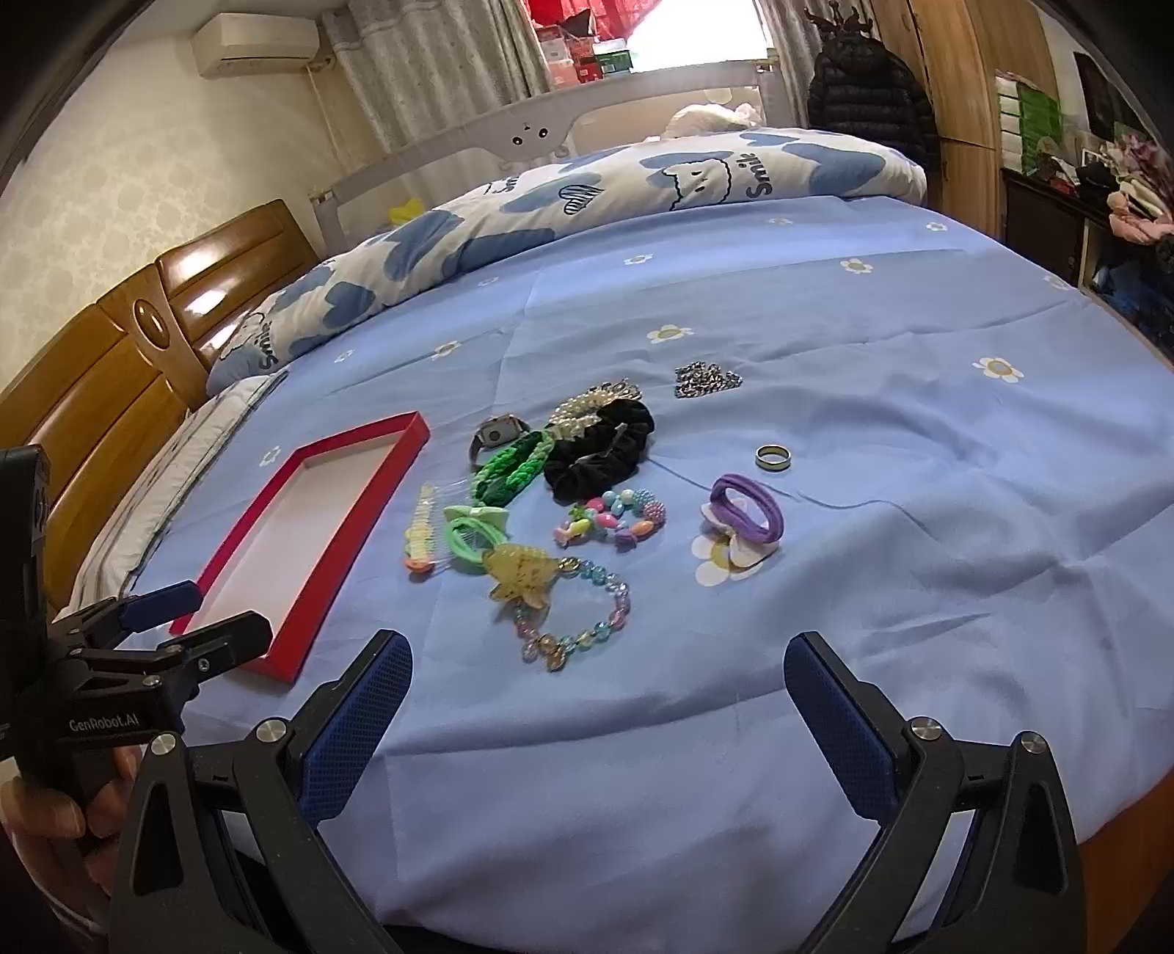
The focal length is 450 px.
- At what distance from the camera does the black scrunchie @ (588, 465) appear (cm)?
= 29.2
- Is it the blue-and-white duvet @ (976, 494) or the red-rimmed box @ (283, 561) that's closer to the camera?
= blue-and-white duvet
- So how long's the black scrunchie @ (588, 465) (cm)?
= 8.8
